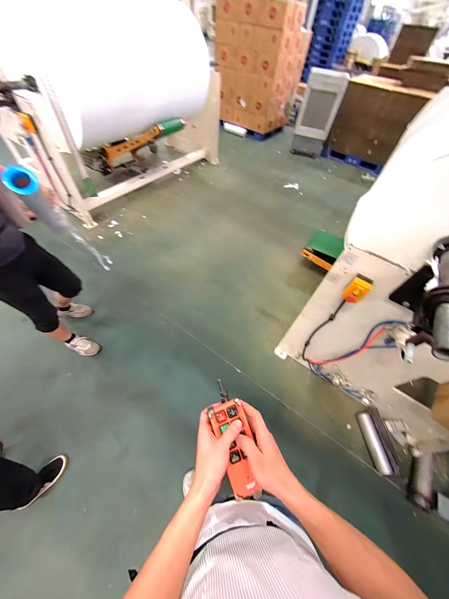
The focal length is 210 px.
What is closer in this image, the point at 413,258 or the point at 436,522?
the point at 413,258

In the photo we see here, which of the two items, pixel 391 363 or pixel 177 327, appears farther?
pixel 177 327

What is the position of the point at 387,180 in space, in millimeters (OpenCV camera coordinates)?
(880, -645, 1145)

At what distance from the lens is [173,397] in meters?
1.429

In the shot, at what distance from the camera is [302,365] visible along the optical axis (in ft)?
5.502

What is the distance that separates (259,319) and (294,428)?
0.870m

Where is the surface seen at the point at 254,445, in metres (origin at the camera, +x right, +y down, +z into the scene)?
(0.054, 0.266, 0.385)

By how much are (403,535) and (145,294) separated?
2405mm

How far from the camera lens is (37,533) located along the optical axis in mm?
1036

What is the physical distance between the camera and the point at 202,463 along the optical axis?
1.232 ft

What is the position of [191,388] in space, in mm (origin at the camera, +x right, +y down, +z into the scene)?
(-236, 629, 1499)

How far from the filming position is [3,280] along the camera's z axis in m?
1.063

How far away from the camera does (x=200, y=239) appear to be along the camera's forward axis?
229.9 cm

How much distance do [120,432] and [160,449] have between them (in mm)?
266

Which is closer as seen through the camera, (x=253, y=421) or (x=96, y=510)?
(x=253, y=421)

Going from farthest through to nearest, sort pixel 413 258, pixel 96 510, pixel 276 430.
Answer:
pixel 276 430 > pixel 96 510 > pixel 413 258

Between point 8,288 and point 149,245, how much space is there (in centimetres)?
143.9

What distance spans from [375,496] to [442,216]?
1594 millimetres

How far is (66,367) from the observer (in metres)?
1.549

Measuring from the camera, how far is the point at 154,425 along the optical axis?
1.337 m

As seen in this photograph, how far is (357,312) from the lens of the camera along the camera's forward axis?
3.555 feet

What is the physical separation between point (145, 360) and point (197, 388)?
43.2 cm

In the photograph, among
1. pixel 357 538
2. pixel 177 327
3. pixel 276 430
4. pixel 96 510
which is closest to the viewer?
pixel 357 538
